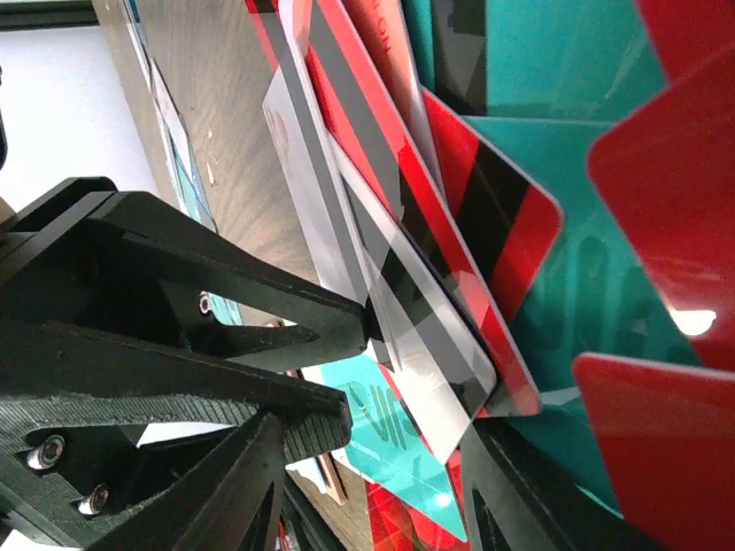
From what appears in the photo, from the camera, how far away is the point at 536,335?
0.07m

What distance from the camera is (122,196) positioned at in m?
0.12

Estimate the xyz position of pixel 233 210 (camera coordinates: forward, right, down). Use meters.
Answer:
(0.257, -0.075, -0.037)

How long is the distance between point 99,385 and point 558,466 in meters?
0.08

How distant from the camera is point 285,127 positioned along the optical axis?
0.14 meters

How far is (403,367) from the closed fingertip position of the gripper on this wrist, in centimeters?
2.3

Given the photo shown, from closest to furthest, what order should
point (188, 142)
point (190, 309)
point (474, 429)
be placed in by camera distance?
point (474, 429), point (190, 309), point (188, 142)

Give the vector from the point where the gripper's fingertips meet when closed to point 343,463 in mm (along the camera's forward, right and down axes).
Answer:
(120, -12, 56)

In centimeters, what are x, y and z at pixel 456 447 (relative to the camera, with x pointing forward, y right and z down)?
(10.4, 2.1, 4.0)

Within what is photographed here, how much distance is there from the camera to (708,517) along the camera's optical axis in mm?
47

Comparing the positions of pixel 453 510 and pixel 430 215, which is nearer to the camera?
pixel 430 215

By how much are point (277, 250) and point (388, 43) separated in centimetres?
13.6

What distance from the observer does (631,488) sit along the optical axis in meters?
0.05

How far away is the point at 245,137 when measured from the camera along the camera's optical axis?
190 millimetres

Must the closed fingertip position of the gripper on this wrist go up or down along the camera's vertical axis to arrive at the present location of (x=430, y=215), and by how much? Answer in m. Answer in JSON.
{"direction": "up", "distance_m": 0.045}

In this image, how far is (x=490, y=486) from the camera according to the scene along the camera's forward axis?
0.07 m

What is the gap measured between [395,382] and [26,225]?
10.9 centimetres

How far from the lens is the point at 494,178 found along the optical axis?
6.5 centimetres

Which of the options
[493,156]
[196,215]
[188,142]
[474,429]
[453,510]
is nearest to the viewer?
[493,156]

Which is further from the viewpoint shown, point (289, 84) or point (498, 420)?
point (289, 84)

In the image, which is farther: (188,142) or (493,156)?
(188,142)

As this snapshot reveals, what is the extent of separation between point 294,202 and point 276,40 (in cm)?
5.0

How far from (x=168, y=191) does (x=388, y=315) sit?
541 mm

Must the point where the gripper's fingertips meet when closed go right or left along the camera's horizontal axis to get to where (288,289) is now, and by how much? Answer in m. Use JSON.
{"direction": "left", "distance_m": 0.022}

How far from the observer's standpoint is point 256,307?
0.12 metres

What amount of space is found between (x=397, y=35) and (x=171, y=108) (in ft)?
1.01

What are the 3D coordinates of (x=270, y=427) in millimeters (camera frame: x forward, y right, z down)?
(85, -18, 29)
